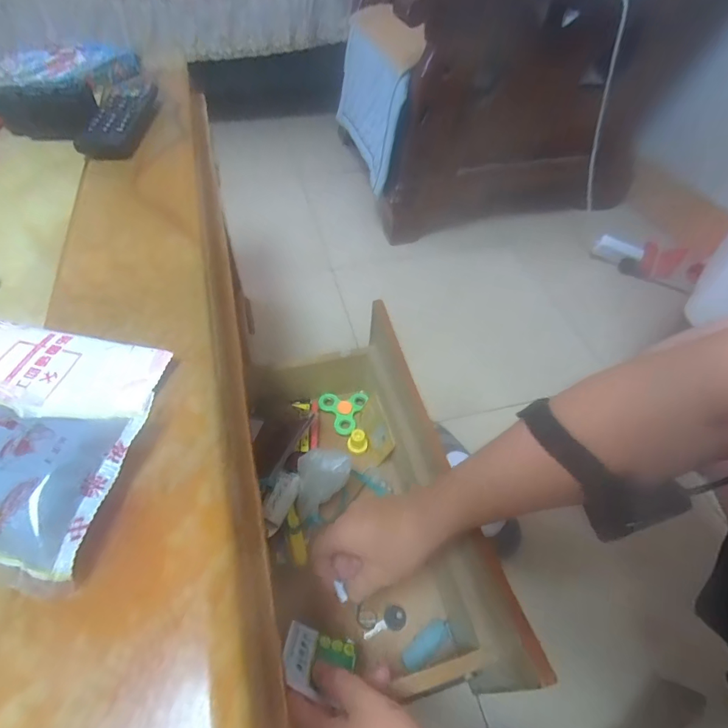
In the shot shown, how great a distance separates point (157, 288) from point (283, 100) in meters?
1.489

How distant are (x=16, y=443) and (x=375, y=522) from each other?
0.249 meters

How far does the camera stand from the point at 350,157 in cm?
140.8

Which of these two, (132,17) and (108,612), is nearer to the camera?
(108,612)

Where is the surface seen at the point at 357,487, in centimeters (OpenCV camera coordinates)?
(-0.8, 15.3, 51.5)

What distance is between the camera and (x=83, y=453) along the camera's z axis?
18.4 cm

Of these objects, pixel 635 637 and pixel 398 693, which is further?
pixel 635 637

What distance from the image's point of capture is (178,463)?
8.06 inches

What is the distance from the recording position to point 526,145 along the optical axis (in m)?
1.296

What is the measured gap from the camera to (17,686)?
149 mm

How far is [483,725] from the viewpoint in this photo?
20.45 inches

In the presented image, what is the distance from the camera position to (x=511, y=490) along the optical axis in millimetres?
305

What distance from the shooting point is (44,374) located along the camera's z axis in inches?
8.86

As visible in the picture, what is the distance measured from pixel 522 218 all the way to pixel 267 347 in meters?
0.836

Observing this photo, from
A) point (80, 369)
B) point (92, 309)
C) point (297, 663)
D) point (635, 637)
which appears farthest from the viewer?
point (635, 637)

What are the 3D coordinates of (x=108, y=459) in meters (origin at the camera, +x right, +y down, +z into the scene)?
(-0.117, 0.044, 0.191)

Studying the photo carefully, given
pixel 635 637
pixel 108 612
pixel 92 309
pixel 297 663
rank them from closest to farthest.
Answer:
pixel 108 612
pixel 92 309
pixel 297 663
pixel 635 637

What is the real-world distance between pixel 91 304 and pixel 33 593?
0.177 meters

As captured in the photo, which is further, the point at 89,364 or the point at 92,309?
the point at 92,309

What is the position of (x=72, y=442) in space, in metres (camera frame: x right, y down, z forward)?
(-0.129, 0.035, 0.185)

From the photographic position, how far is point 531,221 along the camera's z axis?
48.20 inches

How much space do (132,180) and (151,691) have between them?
0.381m

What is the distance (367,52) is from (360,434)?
34.44 inches
